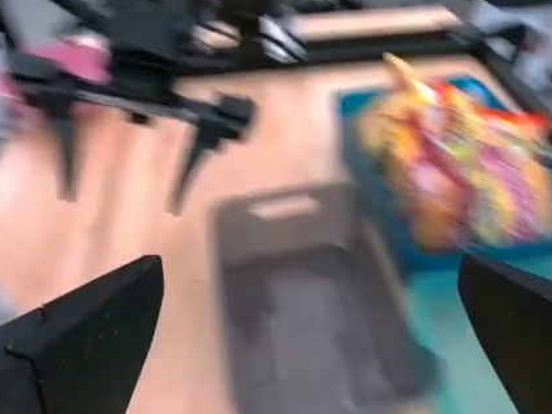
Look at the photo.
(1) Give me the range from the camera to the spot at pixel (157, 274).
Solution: 10.4cm or so.
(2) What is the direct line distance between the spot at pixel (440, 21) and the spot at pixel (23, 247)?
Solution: Roughly 72.8cm.
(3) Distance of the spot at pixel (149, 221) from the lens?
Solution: The depth is 47.7cm.
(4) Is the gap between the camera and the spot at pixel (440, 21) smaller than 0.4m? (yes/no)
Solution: no
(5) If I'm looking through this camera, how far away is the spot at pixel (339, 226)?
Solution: I'd say 42.5cm.
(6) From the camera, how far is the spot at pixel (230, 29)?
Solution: That's 64.4cm.
